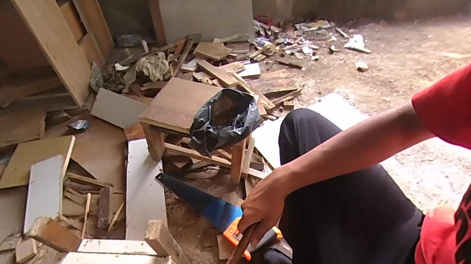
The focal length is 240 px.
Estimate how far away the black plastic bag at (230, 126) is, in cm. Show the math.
Endpoints: (191, 148), (253, 96)
Physical size ≈ 22.7 cm
Size in the image = √((253 - 191)² + (148 - 96)²) = 81 px
Distance = focal length × physical size / size in the image = 240 × 22.7 / 81 = 67.3 cm
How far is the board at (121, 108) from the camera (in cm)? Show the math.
Endpoints: (94, 101), (139, 119)
Physical size ≈ 21.8 cm
Size in the image = √((139 - 94)² + (119 - 101)²) = 48 px
Distance = focal length × physical size / size in the image = 240 × 21.8 / 48 = 109.0 cm
